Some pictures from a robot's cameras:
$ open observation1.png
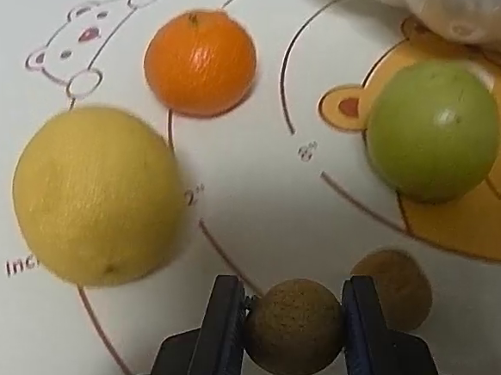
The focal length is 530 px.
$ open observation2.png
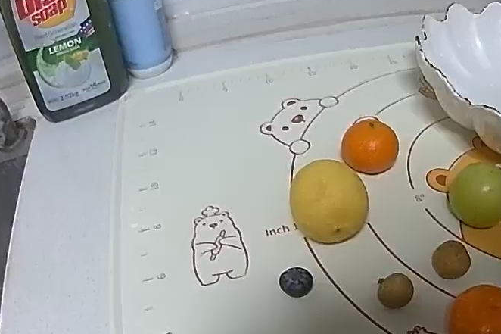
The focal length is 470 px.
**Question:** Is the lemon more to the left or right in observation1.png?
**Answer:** Left.

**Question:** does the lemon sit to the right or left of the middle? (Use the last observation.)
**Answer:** Right.

